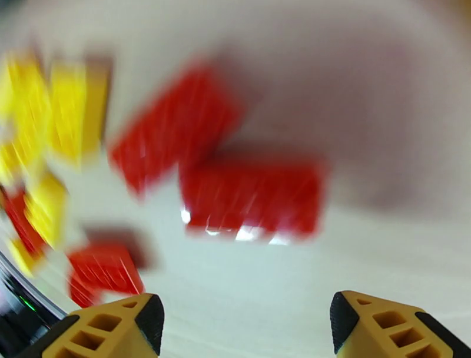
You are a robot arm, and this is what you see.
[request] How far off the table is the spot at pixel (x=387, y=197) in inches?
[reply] Approx. 0.0 inches.
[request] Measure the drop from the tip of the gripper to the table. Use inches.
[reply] Approx. 1.8 inches.
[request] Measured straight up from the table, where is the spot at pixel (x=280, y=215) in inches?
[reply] Approx. 0.8 inches.
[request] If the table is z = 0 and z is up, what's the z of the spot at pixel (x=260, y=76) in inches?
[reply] Approx. 0.0 inches.
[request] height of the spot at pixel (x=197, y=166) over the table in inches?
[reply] Approx. 0.6 inches.
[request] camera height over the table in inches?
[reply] Approx. 4.4 inches.
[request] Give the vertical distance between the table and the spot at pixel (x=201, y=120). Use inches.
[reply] Approx. 0.8 inches.
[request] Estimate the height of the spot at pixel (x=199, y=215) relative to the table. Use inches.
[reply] Approx. 0.8 inches.
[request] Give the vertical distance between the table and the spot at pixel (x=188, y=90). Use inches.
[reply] Approx. 0.8 inches.
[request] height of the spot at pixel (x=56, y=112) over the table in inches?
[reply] Approx. 0.8 inches.
